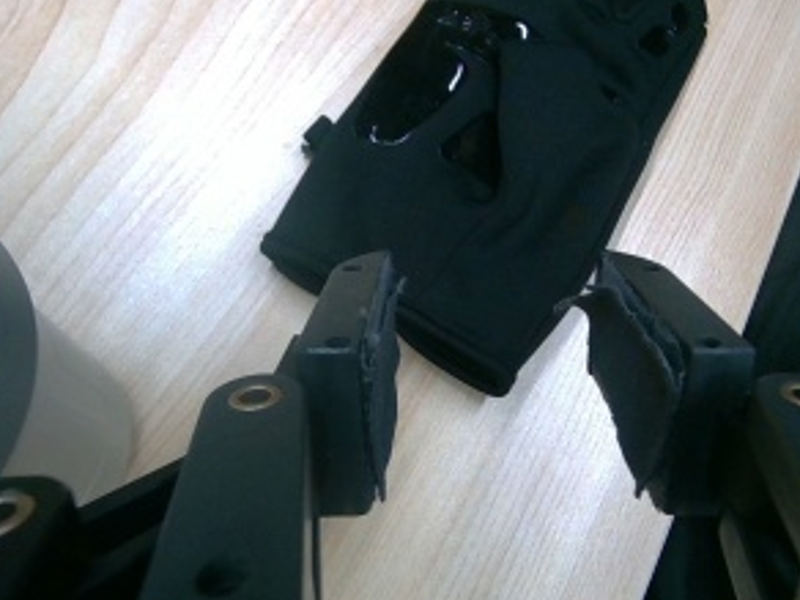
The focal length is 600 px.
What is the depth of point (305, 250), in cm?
17.0
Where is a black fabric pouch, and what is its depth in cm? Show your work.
Pixel: (480, 154)
Edges: (376, 72), (620, 207)
Size in pixels = √((620 − 376)² + (207 − 72)²) = 279 px
True size ≈ 9.3 cm
Depth = focal length × true size / size in pixels = 600 × 9.3 / 279 = 20.0 cm
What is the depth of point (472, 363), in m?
0.17
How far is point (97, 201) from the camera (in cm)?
17.9
